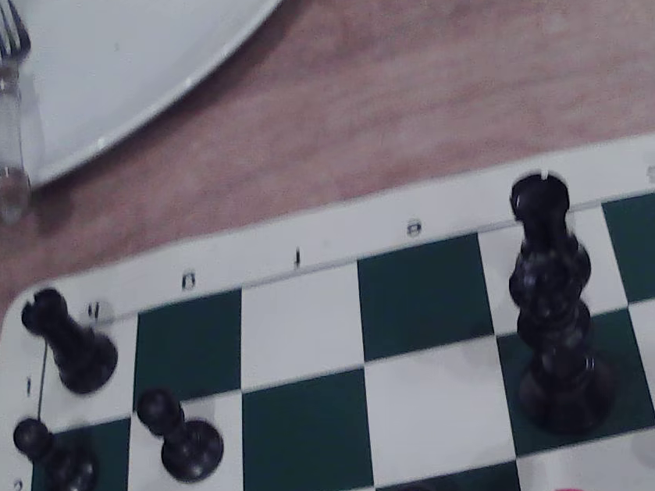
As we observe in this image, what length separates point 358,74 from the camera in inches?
13.59

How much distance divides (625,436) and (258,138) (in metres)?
0.172

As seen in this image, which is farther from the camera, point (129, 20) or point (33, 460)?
point (129, 20)

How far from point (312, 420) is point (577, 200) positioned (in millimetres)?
101

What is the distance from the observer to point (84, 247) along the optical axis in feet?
1.103

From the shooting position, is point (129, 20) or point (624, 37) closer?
point (624, 37)

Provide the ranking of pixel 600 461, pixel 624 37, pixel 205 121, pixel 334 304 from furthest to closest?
pixel 205 121 → pixel 624 37 → pixel 334 304 → pixel 600 461

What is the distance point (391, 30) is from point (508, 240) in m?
0.114

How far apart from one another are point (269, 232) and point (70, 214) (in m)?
0.089

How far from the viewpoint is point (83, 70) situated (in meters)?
0.391

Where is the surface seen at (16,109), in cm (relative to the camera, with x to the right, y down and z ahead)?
(-12.4, -5.5, 35.2)

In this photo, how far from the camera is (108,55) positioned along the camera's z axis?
15.36 inches

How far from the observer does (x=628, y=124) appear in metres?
0.294

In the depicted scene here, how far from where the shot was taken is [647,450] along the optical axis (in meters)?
0.227

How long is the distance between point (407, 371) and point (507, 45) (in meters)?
0.133

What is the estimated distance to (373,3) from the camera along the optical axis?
36.8cm

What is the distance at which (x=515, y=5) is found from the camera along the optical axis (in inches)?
13.56

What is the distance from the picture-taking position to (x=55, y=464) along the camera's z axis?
0.266 m

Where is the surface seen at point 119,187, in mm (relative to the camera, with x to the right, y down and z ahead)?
(-78, -22, 349)

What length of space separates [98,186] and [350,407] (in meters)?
0.148

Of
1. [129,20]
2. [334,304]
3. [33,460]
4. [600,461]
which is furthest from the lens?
[129,20]

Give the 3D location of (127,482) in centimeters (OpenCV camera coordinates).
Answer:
(-6.0, 6.8, 26.9)
